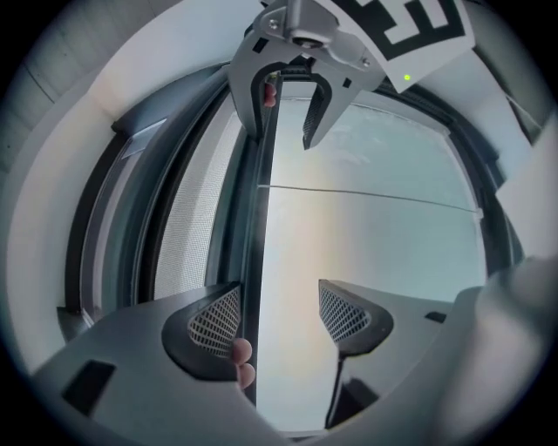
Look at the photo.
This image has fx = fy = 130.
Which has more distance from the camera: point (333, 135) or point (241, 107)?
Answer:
Point (333, 135).
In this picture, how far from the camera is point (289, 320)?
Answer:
146 mm.
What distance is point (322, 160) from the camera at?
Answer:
211 mm.
